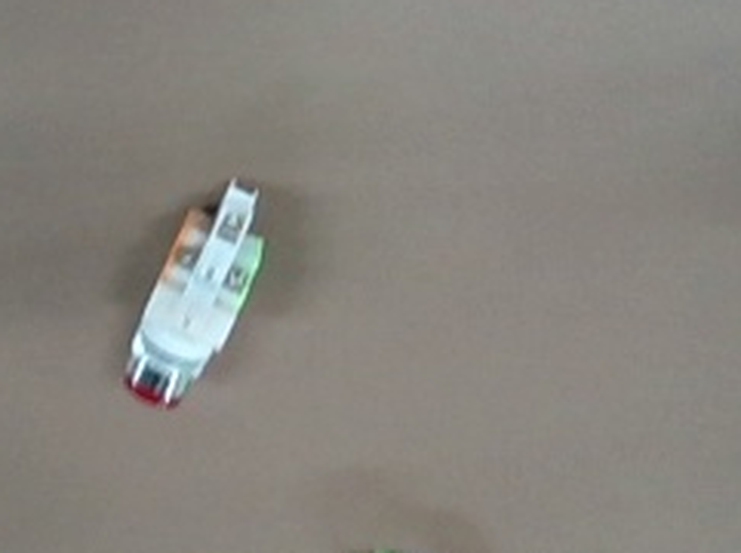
Prompt: Camera distance of the button?
Response: about 41.2 centimetres

Prompt: How wide does the hand have to open to take the button?
Response: about 3.1 centimetres

Prompt: What is the real-world size of the button at its longest?
Response: about 8.5 centimetres

